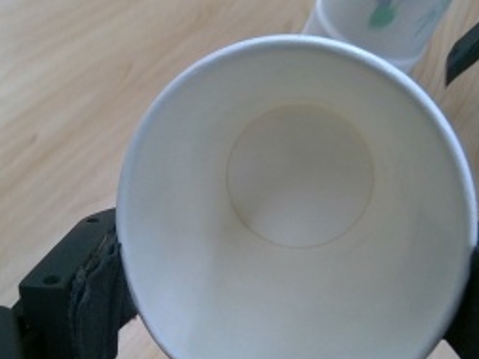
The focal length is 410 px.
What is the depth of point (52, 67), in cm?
30.6
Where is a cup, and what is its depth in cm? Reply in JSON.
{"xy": [297, 219], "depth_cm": 12.5}
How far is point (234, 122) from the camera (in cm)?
10.6
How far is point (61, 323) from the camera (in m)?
0.069
